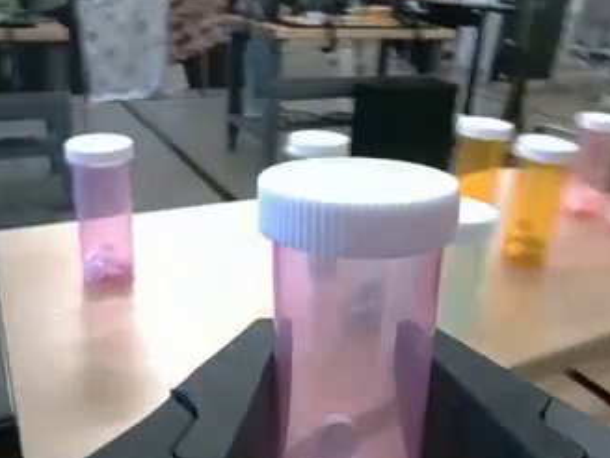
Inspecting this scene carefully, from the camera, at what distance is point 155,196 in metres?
3.03

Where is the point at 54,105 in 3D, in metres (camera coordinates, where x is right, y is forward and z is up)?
(-1.119, 2.681, 0.552)

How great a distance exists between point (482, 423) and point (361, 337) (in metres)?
0.02

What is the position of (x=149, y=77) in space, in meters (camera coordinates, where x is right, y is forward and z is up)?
(-1.157, 4.490, 1.126)

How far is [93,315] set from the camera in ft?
0.79

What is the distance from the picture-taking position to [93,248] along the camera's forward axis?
25.7cm

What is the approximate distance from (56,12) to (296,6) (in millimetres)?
1233

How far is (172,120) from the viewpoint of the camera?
4384 millimetres

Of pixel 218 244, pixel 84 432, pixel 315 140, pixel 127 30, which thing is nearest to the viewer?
pixel 84 432

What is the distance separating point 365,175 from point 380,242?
0.045ft

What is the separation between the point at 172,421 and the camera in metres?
0.07

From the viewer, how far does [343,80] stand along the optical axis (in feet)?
10.99

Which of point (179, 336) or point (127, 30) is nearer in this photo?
point (179, 336)

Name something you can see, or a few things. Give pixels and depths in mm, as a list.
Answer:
- held pink bottle (356, 369): 80 mm
- pink shelf bottle (99, 209): 249 mm

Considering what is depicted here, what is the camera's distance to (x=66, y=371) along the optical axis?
0.676 feet

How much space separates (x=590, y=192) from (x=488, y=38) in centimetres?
406.7

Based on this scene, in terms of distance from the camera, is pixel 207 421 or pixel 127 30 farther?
pixel 127 30

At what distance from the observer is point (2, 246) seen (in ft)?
0.96
